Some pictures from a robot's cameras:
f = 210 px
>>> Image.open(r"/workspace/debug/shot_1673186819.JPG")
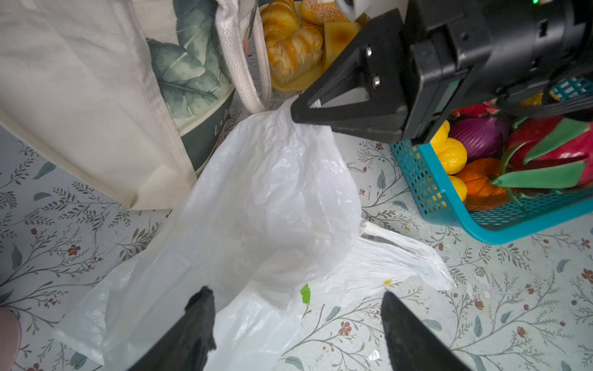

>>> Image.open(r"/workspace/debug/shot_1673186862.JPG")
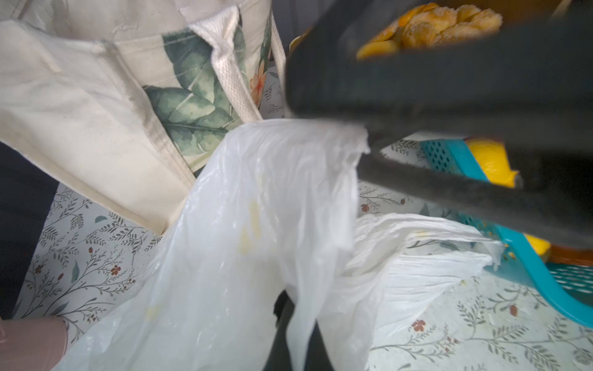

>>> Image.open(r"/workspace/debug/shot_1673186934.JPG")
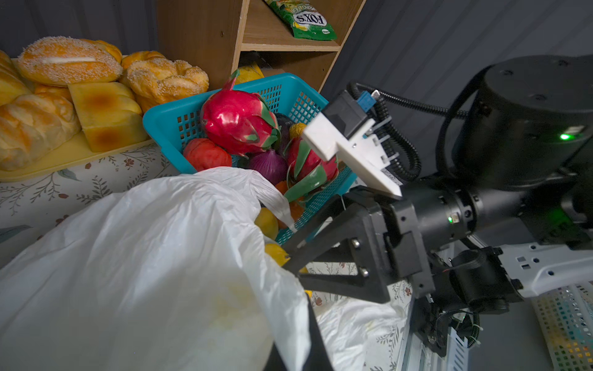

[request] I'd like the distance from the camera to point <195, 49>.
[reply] Around 38.9 centimetres.
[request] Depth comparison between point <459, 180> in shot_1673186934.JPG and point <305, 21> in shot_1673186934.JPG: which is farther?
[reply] It would be point <305, 21> in shot_1673186934.JPG.
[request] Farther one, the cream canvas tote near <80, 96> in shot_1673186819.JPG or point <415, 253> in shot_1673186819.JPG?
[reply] It would be point <415, 253> in shot_1673186819.JPG.
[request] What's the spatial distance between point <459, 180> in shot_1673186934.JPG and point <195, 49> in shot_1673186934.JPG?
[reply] ~45.6 centimetres
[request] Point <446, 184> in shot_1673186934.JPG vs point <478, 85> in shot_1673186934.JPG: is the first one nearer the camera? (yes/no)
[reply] No
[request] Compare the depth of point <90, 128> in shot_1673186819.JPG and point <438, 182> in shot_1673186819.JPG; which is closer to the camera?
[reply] Point <90, 128> in shot_1673186819.JPG is in front.
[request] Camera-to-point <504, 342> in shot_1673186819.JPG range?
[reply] That's 27.0 centimetres.
